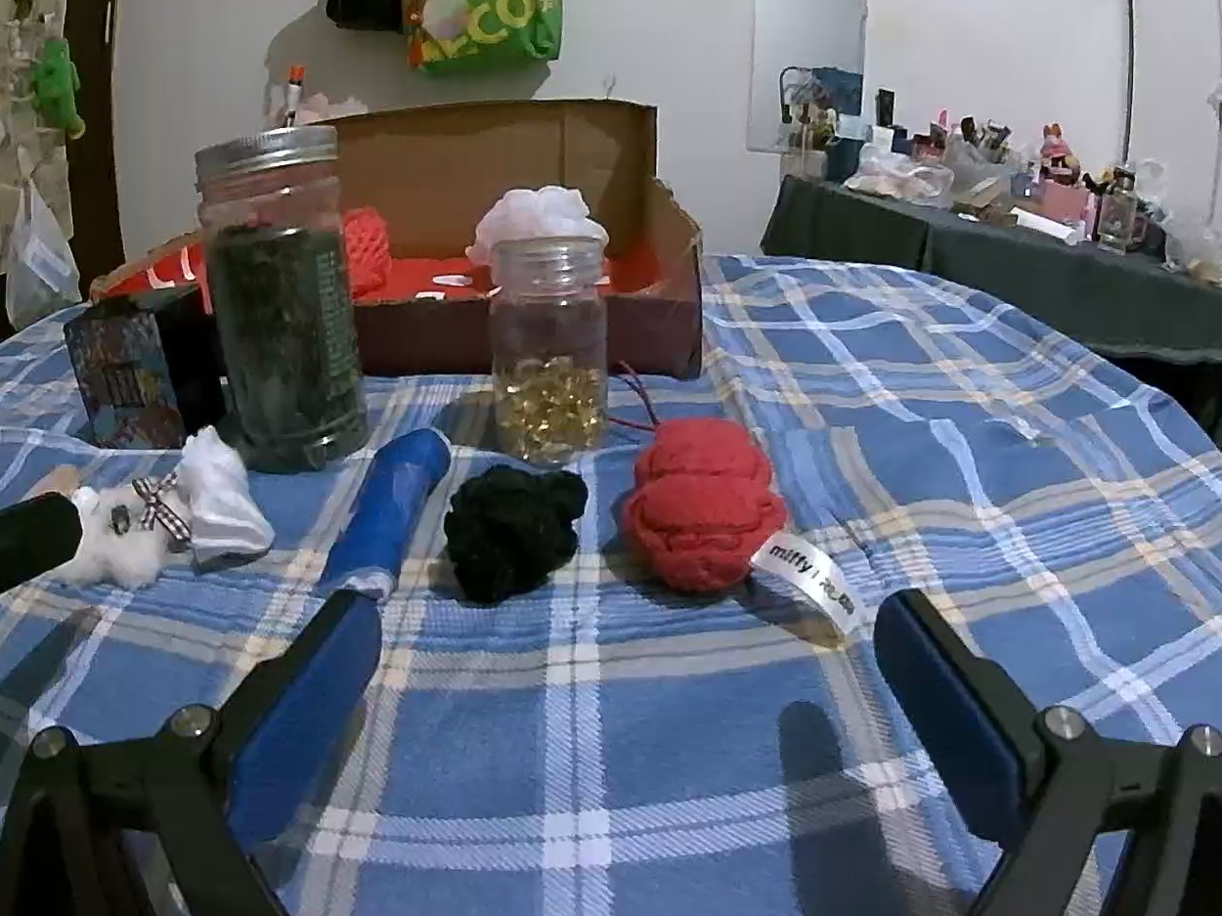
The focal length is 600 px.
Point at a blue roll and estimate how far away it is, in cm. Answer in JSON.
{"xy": [390, 508], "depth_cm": 16.9}
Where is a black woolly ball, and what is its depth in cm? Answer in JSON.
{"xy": [512, 528], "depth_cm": 14.5}
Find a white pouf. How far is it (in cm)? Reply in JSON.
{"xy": [537, 220], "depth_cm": 38.3}
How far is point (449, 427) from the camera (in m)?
0.24
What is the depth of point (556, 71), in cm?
117.3
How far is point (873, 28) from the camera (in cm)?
114.5
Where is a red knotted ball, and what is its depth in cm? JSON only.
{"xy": [703, 513], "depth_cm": 15.4}
